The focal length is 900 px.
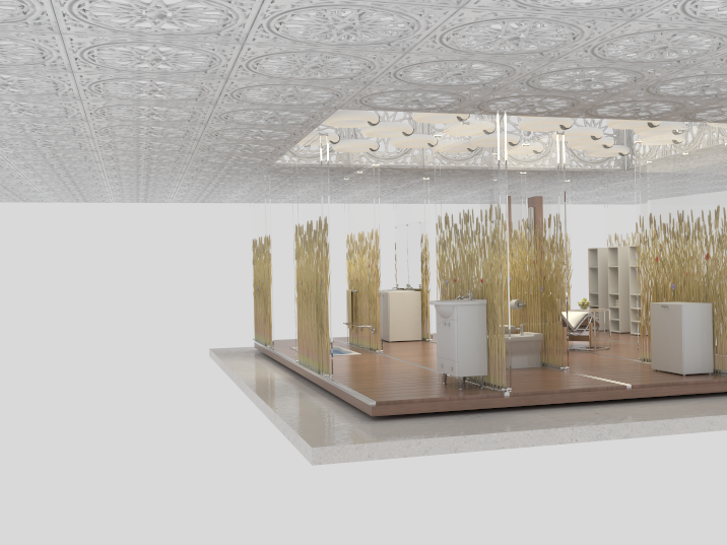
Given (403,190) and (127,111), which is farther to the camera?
(403,190)

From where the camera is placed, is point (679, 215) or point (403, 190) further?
point (403, 190)

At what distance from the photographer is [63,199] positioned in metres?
19.4

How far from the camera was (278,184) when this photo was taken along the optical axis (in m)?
16.9

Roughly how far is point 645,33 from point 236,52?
9.93ft

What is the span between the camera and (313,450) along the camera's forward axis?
6652mm

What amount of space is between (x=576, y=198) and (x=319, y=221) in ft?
42.2

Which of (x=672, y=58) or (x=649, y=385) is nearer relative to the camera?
(x=672, y=58)

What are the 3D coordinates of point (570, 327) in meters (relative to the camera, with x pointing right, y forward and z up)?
(2.77, 11.93, -0.74)

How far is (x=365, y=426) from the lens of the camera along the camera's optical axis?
7.48 metres

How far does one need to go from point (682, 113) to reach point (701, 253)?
1.62m

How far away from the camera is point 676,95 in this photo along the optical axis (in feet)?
28.5

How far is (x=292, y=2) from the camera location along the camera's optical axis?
18.4 feet

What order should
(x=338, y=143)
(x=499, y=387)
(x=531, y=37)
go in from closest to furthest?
(x=531, y=37)
(x=499, y=387)
(x=338, y=143)

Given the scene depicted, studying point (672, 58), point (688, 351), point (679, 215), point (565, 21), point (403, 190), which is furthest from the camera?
point (403, 190)

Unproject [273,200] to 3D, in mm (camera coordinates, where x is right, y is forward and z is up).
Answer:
(-2015, 20478, 1622)

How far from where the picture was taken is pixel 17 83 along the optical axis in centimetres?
792

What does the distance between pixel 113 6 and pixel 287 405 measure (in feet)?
14.4

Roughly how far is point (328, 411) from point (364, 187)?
5169 millimetres

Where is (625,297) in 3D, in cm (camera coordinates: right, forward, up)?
(444, 1500, -43)

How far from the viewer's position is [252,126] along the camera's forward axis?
1026 centimetres

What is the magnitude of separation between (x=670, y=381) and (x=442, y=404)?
2.40 m

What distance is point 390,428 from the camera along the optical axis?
24.1 ft
